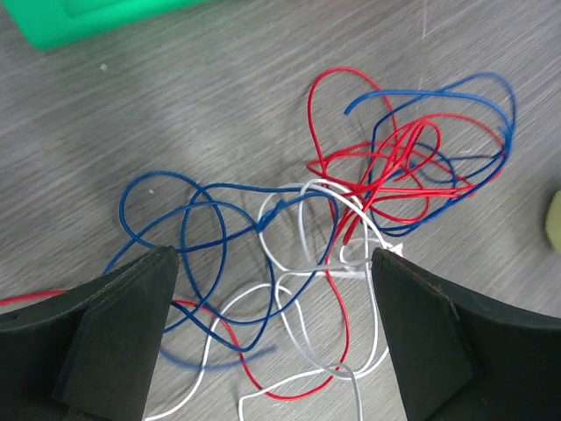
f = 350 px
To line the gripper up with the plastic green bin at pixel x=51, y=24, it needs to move 7.2 centimetres left.
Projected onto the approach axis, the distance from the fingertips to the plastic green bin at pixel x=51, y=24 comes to 3.9 centimetres.
